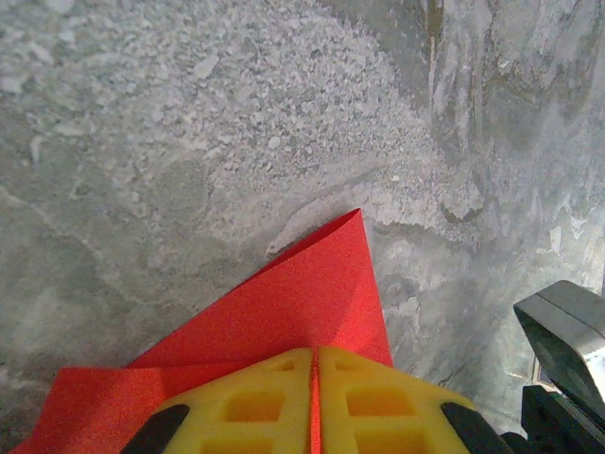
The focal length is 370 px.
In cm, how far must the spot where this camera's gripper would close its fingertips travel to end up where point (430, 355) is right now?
7.5

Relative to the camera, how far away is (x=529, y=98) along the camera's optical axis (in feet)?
0.63

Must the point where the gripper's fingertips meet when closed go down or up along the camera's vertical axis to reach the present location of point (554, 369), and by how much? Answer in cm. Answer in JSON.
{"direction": "down", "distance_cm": 2.1}

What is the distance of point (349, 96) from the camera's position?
96 mm

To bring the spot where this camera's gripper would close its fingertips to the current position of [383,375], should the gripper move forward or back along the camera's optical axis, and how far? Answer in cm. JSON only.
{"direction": "back", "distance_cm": 2.0}

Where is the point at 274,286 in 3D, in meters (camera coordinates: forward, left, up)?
(0.084, 0.007, -0.013)

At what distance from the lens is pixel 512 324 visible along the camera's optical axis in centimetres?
22.1

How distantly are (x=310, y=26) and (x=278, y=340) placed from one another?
7.3 centimetres

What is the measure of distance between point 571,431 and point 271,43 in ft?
0.61

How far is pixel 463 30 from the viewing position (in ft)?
0.44

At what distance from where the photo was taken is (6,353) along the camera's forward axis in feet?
0.17

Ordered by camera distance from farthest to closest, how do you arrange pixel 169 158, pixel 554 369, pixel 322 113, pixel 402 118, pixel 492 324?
pixel 492 324, pixel 554 369, pixel 402 118, pixel 322 113, pixel 169 158

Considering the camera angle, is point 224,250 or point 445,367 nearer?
point 224,250

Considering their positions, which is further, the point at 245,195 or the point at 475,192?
the point at 475,192

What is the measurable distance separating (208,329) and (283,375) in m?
0.02

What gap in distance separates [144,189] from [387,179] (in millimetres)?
72

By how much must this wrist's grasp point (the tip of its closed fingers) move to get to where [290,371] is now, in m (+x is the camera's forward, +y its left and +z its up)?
(-0.017, 0.005, 0.006)

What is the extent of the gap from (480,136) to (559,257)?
18.4cm

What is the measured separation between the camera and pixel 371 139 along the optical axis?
10.4 cm

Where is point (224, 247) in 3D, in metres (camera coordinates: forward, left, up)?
(0.076, 0.017, -0.004)

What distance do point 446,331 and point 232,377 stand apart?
0.368 feet

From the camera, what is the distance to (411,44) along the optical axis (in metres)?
0.11

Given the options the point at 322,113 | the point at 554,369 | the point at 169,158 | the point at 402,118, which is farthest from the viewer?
the point at 554,369

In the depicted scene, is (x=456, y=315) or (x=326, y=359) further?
(x=456, y=315)

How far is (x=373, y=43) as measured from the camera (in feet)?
0.33

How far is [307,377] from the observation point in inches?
2.88

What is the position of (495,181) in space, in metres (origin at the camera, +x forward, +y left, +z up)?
(0.172, -0.088, 0.022)
